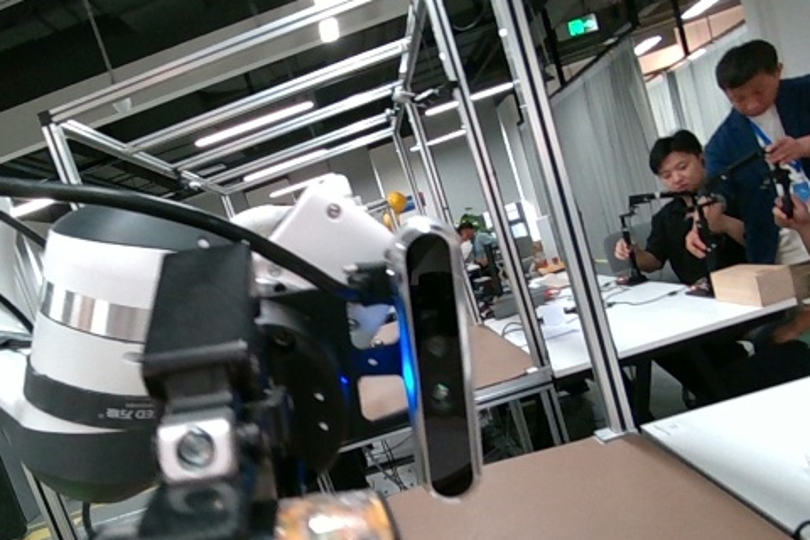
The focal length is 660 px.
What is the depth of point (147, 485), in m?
0.30
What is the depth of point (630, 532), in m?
0.91
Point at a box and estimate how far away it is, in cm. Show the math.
Position in the image: (756, 286)
Edges: (712, 285), (793, 285)
Size in pixels = 793 − 712 = 81 px
Real size ≈ 24.0 cm
Depth = focal length × real size ÷ size in pixels = 660 × 24.0 ÷ 81 = 195.6 cm
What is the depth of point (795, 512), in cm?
82.7
